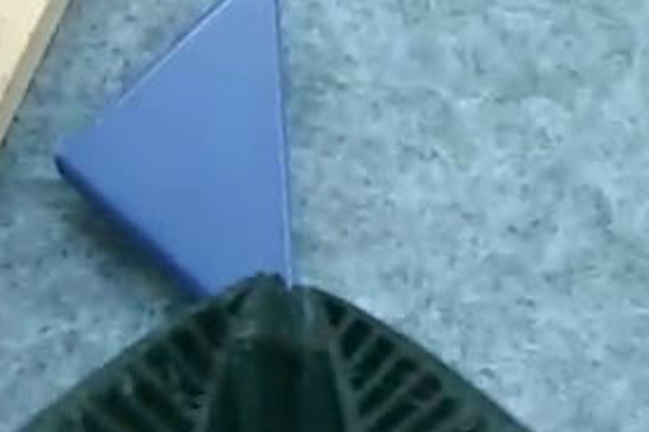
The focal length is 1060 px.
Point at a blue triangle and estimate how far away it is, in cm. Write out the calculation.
Pixel: (184, 156)
Edge pixels: (65, 140), (284, 127)
Span in pixels = sqrt((284 - 65)^2 + (140 - 127)^2) = 219 px
Physical span: about 3.2 cm
Depth = focal length * physical span / span in pixels = 1060 * 3.2 / 219 = 15.5 cm
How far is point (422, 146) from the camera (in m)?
0.17
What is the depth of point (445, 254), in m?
0.17
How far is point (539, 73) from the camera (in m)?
0.18
